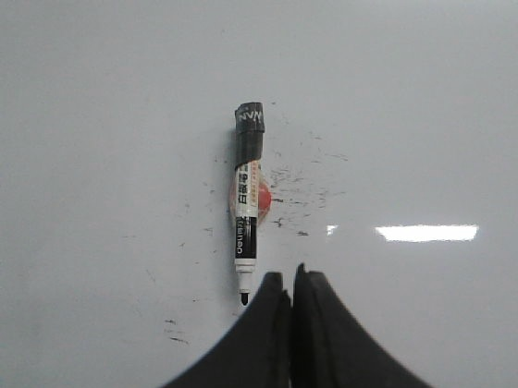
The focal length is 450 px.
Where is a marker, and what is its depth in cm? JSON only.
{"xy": [250, 113], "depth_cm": 31.4}
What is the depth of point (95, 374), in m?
0.320
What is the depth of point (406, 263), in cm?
33.1
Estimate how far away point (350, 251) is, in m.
0.333
